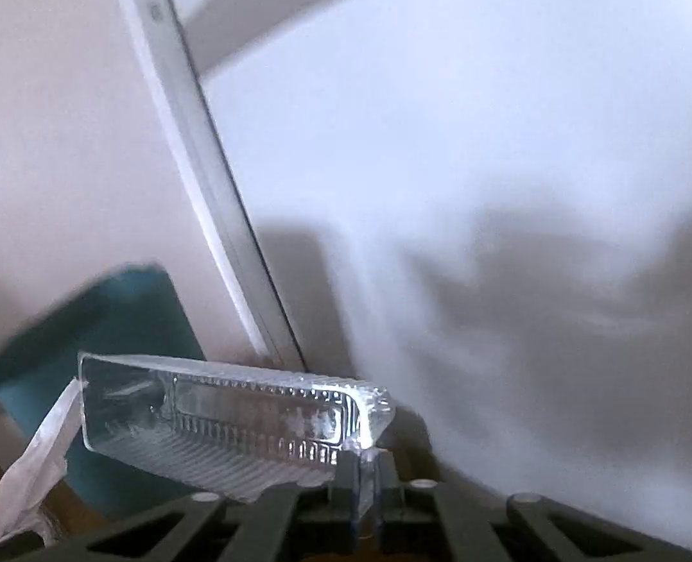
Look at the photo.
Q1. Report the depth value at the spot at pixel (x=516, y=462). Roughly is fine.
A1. 20 in

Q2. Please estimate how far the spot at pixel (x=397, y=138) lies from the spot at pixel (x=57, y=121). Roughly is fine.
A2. 22 in

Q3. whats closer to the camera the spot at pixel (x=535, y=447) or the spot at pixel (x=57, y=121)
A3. the spot at pixel (x=535, y=447)

